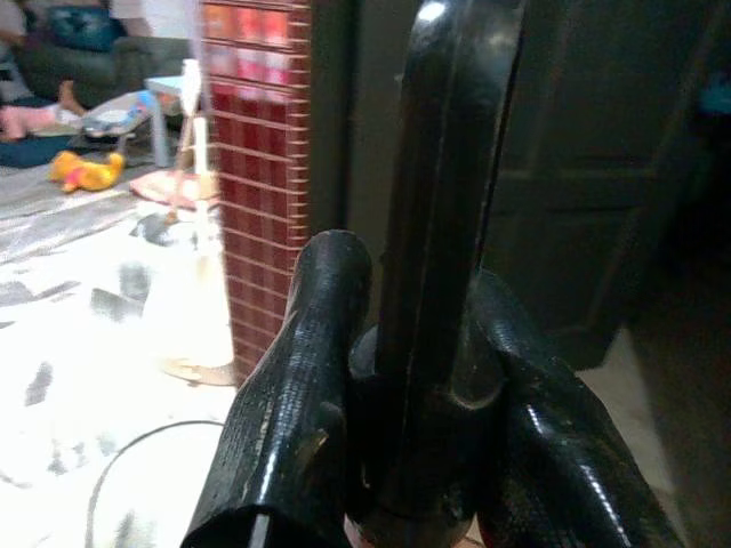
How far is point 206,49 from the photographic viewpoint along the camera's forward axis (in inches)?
26.96

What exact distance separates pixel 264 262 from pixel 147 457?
505mm

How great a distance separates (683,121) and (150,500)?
1269mm

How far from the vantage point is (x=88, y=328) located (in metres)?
1.25

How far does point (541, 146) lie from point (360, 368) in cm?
88.7

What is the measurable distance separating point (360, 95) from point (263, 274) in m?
0.35

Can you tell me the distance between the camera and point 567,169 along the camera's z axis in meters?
0.89

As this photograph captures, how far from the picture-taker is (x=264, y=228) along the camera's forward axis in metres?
0.79

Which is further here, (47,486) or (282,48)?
(47,486)

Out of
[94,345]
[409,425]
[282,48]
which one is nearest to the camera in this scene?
[409,425]

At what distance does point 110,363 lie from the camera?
1.15 m

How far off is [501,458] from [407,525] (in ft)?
0.06

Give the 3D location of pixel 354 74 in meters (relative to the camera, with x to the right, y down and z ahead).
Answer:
(-0.023, -0.298, 0.703)

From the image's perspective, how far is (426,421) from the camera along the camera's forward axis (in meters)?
0.06

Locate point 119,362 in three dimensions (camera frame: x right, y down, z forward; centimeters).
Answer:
(-62.5, 22.7, 115.7)

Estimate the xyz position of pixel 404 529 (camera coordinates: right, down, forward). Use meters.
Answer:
(0.005, 0.039, 0.069)

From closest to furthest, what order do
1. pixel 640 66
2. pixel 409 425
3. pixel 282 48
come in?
pixel 409 425, pixel 282 48, pixel 640 66

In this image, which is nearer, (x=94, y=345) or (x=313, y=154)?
(x=313, y=154)

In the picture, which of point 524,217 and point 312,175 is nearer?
point 312,175

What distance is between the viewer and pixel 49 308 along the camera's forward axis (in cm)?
130.1

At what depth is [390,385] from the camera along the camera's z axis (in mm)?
61

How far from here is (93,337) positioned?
4.012 feet

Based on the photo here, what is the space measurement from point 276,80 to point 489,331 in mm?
662
